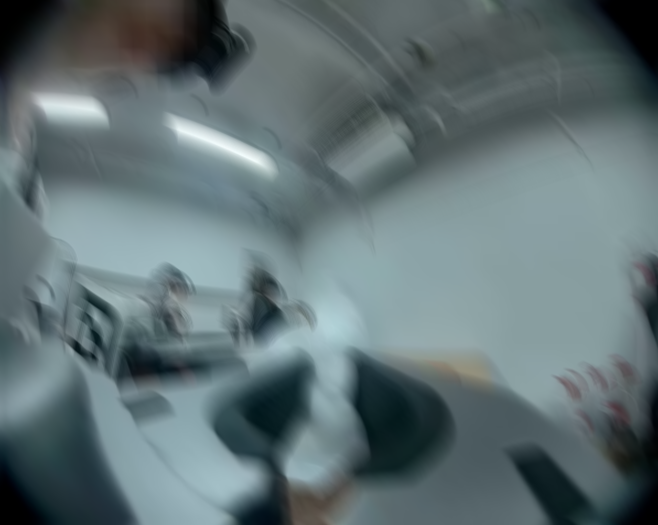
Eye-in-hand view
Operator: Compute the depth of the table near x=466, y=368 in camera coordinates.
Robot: 0.80 meters
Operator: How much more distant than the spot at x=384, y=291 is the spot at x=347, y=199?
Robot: 0.81 meters
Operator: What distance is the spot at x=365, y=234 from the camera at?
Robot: 2.21 meters
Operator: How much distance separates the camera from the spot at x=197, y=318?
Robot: 2.16 meters
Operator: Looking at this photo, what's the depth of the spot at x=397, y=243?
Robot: 1.86 meters
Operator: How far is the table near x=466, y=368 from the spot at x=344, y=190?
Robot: 2.65 meters
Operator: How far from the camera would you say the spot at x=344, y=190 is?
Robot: 2.55 meters
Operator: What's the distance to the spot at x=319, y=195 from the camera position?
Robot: 2.94 meters
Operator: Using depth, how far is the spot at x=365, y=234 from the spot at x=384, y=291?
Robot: 0.80 meters
